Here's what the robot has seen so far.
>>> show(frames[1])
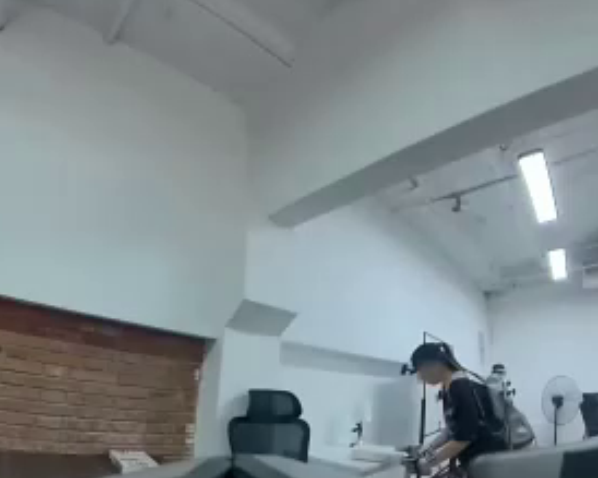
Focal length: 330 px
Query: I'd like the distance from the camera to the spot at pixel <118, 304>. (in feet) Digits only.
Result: 4.3
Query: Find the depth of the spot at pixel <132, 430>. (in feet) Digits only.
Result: 4.2
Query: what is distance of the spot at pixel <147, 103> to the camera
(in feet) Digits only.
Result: 5.7
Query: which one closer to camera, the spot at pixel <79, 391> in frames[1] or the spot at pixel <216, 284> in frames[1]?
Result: spot at pixel <79, 391> in frames[1]
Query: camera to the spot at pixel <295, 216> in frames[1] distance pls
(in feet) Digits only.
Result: 6.2
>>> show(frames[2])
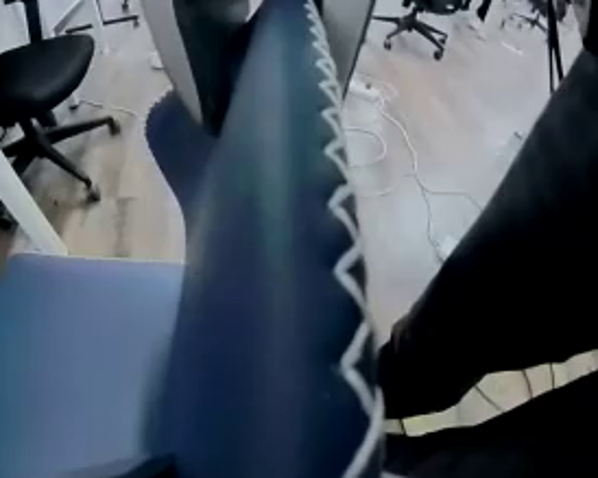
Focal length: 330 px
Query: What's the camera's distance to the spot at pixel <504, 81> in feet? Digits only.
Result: 7.4
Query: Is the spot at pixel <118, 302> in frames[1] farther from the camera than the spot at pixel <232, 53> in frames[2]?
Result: yes
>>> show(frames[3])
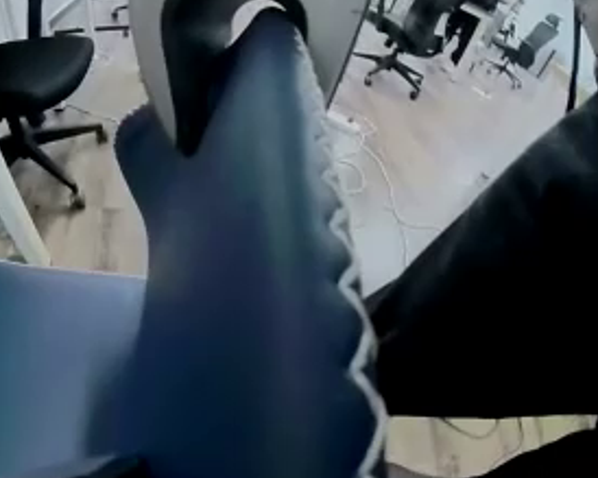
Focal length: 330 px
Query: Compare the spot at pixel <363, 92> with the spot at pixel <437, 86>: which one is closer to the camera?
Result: spot at pixel <363, 92>
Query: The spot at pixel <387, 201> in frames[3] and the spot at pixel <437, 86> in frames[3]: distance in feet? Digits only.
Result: 6.6
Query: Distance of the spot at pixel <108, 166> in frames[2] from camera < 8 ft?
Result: yes
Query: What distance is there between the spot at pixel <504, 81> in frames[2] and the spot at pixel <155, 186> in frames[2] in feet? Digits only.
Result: 8.3
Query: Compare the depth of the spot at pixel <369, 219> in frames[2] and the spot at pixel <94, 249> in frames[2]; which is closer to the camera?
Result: spot at pixel <94, 249> in frames[2]
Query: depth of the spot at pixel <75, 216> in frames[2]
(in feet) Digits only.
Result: 3.3
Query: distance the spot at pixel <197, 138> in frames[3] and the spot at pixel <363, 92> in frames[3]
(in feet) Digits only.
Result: 7.6
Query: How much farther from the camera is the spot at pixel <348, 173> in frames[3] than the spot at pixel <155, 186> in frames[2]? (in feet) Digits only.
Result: 1.3
